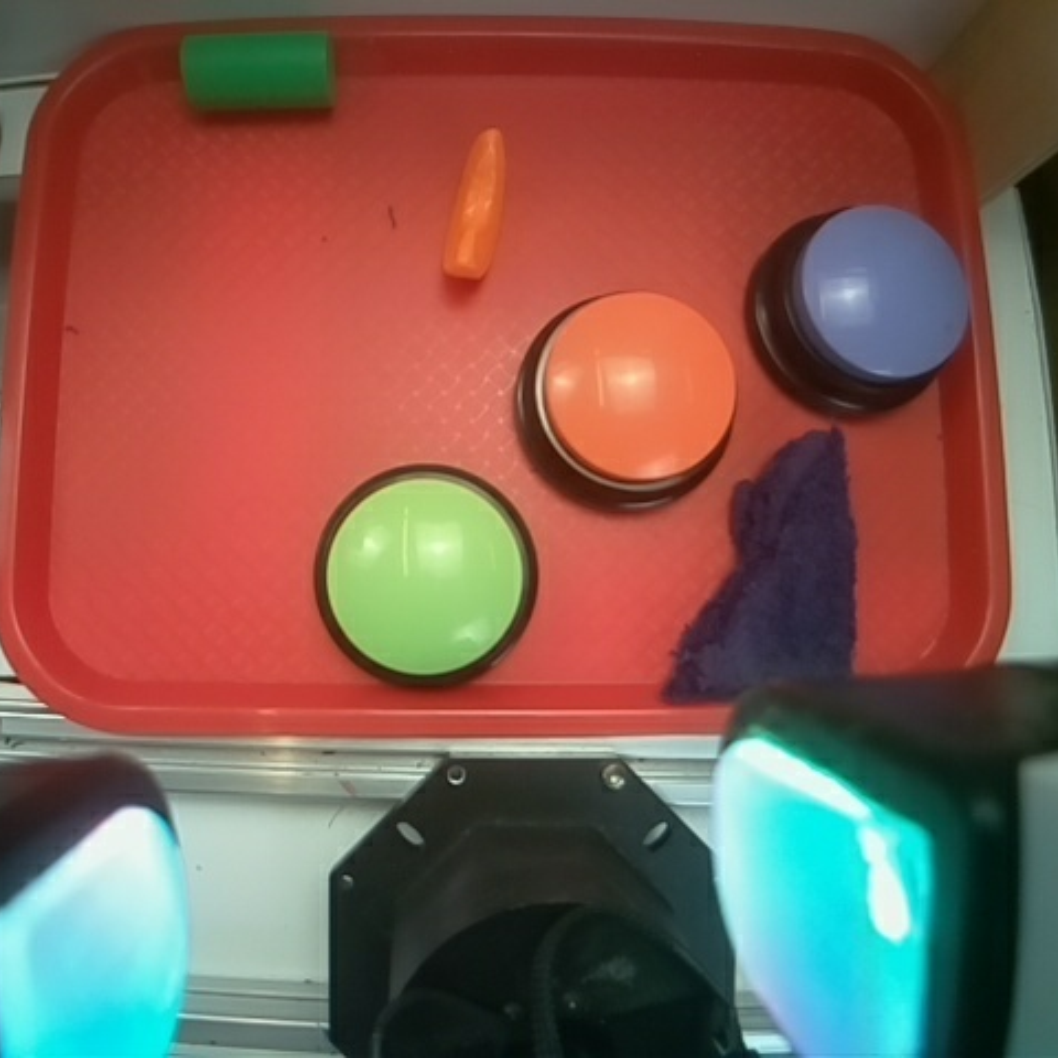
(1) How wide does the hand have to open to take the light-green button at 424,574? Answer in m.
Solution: Approx. 0.079 m.
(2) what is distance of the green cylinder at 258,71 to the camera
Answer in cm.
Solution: Approx. 28.7 cm.
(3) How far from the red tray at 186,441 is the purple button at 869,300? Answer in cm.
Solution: Approx. 27.4 cm.
